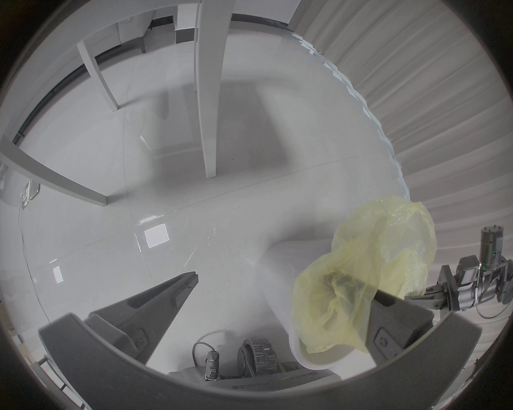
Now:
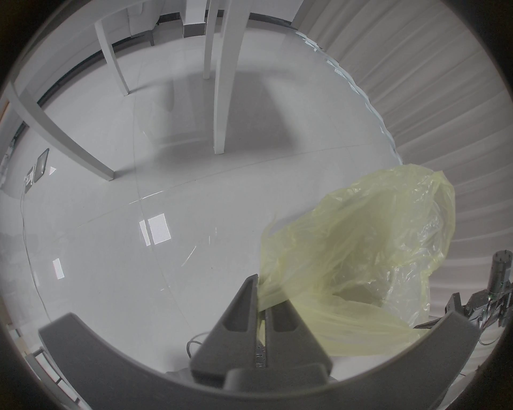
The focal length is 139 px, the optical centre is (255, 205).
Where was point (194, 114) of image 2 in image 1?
[184, 132]
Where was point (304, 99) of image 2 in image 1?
[300, 109]
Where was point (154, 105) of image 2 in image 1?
[143, 122]
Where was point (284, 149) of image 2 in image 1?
[278, 167]
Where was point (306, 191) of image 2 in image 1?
[300, 211]
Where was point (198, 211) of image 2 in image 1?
[192, 237]
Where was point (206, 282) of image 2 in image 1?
[202, 304]
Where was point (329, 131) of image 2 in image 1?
[326, 144]
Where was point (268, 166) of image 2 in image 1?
[261, 187]
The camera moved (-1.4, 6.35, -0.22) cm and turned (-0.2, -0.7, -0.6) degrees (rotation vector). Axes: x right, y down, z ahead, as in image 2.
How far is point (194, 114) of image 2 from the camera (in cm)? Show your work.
Same point in image 1: (184, 132)
Lens distortion: too large to triangulate
Estimated depth ≈ 37.4 cm
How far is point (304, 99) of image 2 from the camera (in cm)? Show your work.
Same point in image 1: (300, 109)
Lens distortion: too large to triangulate
Estimated depth ≈ 52.5 cm
